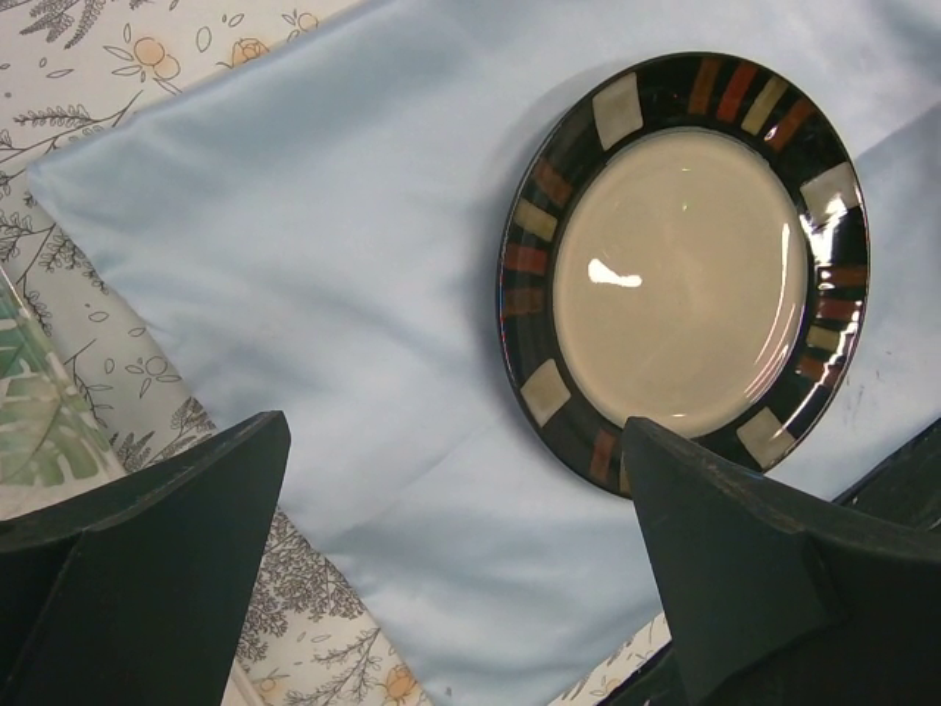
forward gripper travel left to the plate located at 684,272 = 5.7 in.
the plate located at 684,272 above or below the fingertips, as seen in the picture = Above.
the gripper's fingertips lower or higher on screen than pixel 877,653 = Higher.
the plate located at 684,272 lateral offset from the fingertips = 4.7 in right.
